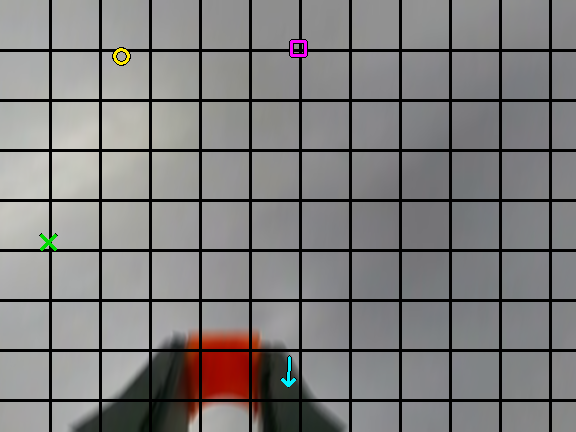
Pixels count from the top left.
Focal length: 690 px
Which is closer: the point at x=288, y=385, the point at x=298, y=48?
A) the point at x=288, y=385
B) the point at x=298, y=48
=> A
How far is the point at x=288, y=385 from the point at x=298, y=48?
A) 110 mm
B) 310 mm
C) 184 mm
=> C
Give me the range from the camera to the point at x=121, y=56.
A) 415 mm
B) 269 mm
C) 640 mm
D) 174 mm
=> B
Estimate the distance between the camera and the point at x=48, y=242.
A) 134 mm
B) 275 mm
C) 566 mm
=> B
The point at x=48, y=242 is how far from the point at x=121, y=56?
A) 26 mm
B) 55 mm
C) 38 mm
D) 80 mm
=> D
